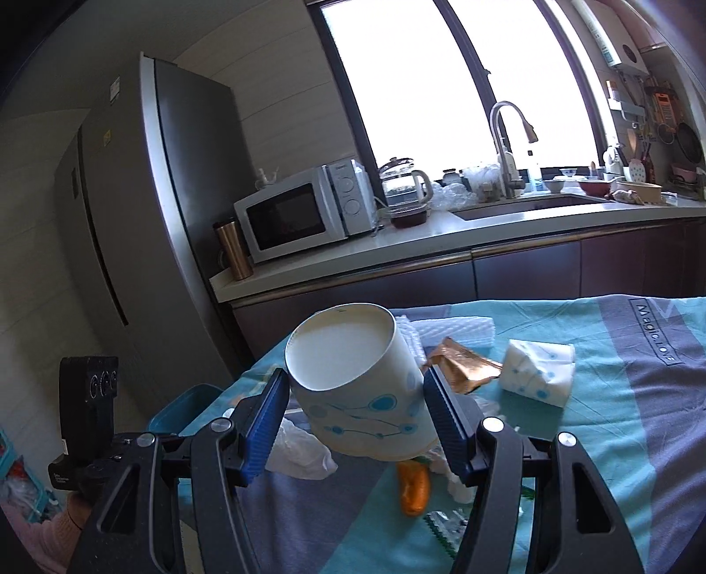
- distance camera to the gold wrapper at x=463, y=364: 26 cm
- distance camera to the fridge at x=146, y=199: 58 cm
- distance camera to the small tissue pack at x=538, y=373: 20 cm
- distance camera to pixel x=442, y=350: 29 cm
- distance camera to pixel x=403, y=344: 11 cm
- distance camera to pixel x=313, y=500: 19 cm
